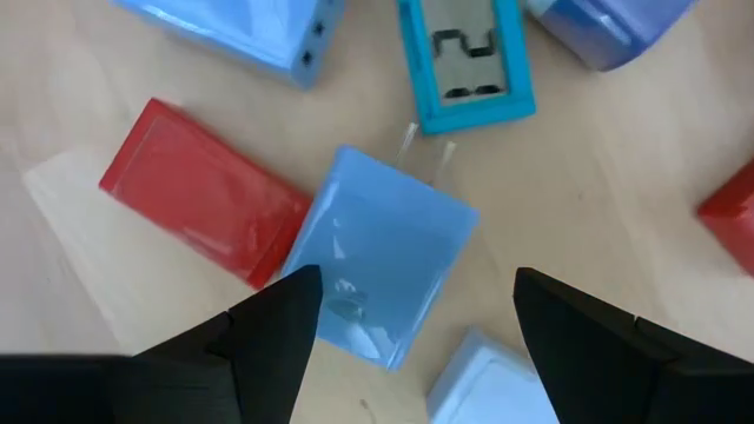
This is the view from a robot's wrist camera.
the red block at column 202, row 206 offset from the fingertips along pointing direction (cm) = 2.4
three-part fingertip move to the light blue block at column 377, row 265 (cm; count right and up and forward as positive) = (-1.1, 0.6, -0.2)
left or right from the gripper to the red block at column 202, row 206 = left
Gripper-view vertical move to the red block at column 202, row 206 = up
